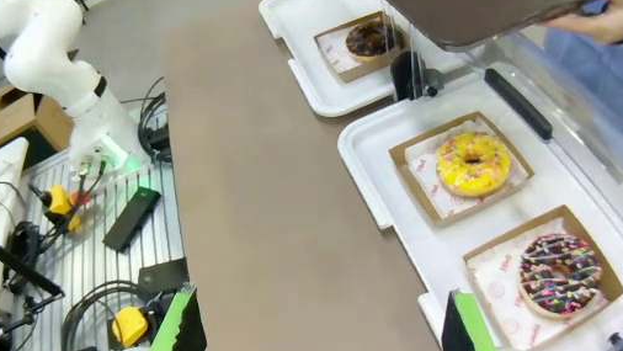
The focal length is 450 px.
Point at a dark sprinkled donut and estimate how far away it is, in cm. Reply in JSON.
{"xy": [369, 38], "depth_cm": 74.4}
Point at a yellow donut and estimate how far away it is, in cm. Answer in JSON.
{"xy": [474, 161], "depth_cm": 52.7}
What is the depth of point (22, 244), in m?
0.89
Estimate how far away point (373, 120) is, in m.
0.63
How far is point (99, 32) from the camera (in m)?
3.35
